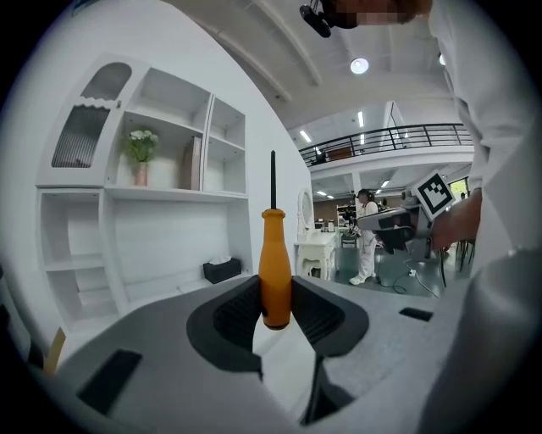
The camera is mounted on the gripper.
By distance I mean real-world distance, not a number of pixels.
- How far off is the point at 236,110 from the point at 209,125? Reply in plain English.
- The distance is about 290 millimetres.
- Is there a screwdriver in this image? Reply YES or NO.
- YES.
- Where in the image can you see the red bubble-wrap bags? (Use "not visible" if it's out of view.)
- not visible
- What's the distance from my viewpoint to the point at 251,257? Reply in plain English.
- Looks like 770 millimetres.
